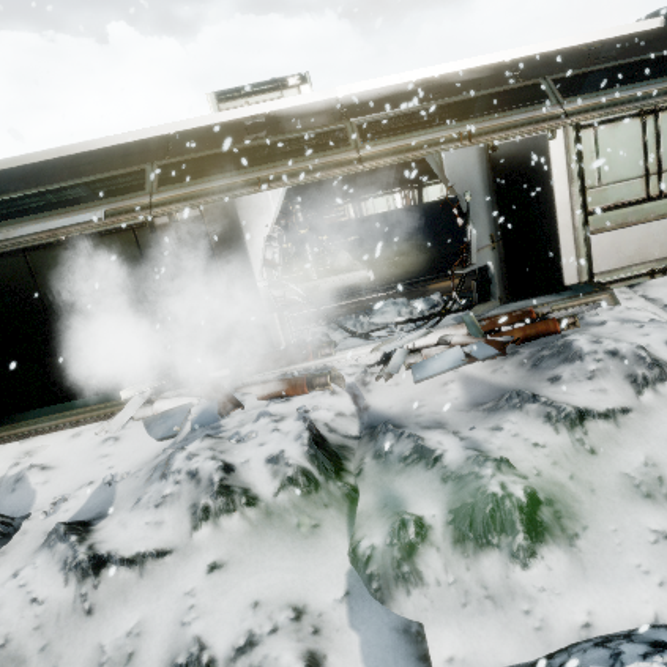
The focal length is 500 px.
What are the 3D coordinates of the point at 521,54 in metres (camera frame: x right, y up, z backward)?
(4.03, 5.99, -10.39)

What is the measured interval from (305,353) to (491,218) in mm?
3823

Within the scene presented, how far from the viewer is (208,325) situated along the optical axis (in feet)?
29.6

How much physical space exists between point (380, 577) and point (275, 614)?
3.08ft

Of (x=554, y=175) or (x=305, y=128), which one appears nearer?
(x=554, y=175)

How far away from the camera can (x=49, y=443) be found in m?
8.10

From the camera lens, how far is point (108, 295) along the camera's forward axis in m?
8.63

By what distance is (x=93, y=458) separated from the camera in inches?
289

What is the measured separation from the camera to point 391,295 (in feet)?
42.9

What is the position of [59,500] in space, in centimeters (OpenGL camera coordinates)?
(-336, -205, -654)

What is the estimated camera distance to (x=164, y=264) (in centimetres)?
871

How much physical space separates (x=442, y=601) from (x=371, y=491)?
1.38 metres

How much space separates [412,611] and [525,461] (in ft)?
5.79

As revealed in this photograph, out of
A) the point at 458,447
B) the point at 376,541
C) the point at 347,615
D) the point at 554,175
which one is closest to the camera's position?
the point at 347,615

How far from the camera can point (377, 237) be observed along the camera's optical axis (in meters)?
16.7

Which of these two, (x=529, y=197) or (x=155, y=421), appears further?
(x=529, y=197)

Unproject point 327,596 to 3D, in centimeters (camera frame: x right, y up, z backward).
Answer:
(-4, -228, -445)

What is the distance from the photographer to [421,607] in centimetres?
429

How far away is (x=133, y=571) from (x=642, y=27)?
13345 millimetres

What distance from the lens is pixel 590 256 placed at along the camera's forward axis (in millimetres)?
8556

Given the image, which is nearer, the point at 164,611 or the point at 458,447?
the point at 164,611

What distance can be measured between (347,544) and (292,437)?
1309 mm

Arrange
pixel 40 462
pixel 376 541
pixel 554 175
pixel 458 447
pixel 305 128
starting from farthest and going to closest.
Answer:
pixel 305 128
pixel 554 175
pixel 40 462
pixel 458 447
pixel 376 541
